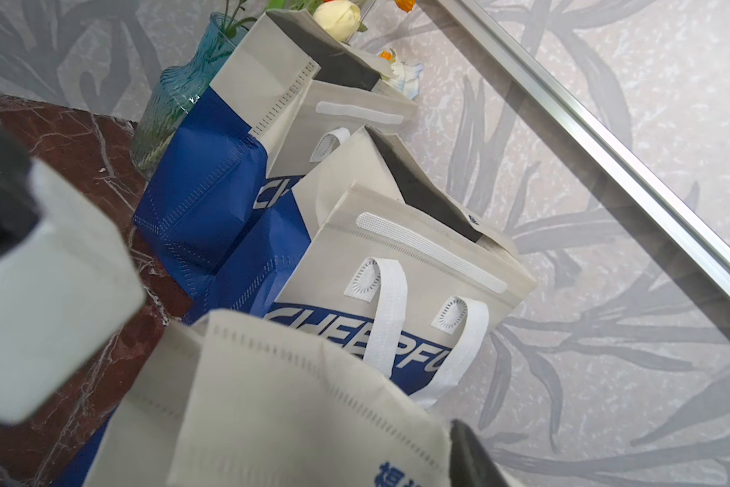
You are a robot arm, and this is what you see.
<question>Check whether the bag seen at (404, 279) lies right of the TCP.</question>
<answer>Yep</answer>
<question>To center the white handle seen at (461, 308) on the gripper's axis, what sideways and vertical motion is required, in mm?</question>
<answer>68 right, 90 down</answer>
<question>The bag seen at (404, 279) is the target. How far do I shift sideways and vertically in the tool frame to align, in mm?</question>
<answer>19 right, 46 down</answer>
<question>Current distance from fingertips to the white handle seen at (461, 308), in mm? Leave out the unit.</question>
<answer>202</answer>
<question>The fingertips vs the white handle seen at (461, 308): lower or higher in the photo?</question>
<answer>Lower</answer>
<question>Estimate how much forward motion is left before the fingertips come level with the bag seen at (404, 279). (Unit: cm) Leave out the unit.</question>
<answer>13.9</answer>
